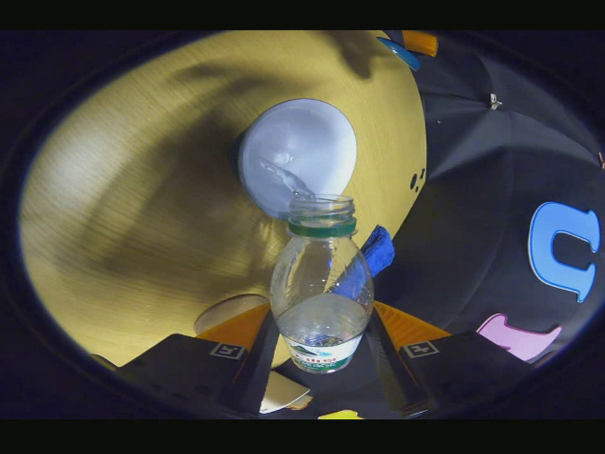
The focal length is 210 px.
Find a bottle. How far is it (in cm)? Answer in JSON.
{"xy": [321, 287], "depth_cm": 10.4}
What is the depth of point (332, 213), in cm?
9.6
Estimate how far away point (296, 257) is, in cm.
10.6
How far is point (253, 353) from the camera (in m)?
0.083
